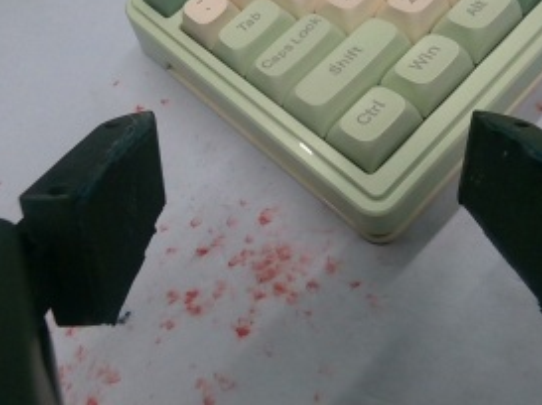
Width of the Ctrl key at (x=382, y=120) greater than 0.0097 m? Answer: yep
